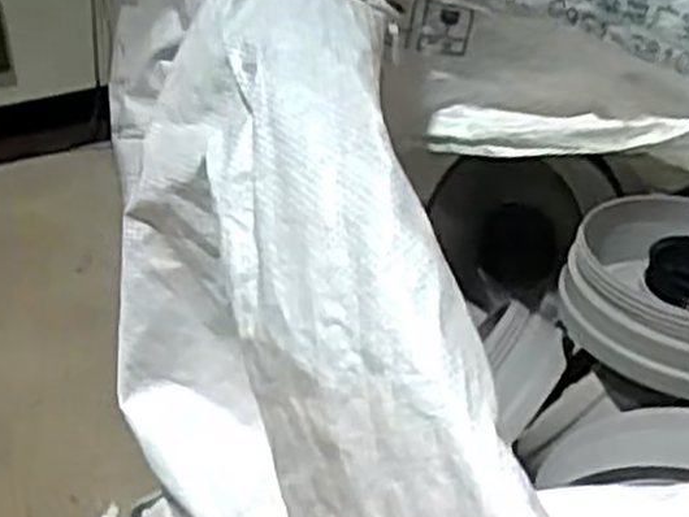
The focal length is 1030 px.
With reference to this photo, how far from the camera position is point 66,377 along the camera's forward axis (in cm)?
141.4

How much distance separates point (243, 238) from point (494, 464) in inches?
6.49

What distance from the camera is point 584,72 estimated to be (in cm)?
68.7

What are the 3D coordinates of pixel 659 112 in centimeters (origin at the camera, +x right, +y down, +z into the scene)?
(20.4, -9.5, 66.6)

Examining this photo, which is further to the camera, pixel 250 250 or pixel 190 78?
pixel 190 78

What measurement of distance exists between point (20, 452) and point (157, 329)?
90.1 cm

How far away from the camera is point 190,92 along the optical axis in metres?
0.51

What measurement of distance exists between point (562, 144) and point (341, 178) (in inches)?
12.06

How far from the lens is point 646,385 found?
584 mm

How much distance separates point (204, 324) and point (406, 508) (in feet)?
0.65

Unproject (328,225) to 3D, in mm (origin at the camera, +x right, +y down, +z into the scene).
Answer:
(-7, -14, 420)

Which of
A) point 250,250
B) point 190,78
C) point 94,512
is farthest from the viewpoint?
point 94,512

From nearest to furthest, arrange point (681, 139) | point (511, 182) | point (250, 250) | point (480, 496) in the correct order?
1. point (480, 496)
2. point (250, 250)
3. point (681, 139)
4. point (511, 182)

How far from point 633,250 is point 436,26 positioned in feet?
0.66

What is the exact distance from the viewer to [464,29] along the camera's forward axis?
2.294 feet

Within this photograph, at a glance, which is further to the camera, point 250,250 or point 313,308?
point 250,250

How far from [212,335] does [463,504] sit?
223 mm

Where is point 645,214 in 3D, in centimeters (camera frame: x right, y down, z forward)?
(19.5, -2.8, 66.7)

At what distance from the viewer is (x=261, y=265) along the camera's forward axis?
43.7 cm

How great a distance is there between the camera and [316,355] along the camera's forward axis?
41.0 centimetres

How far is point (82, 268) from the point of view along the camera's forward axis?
176.0 cm

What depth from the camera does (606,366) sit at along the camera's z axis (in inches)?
23.59

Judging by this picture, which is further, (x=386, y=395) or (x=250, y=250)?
(x=250, y=250)
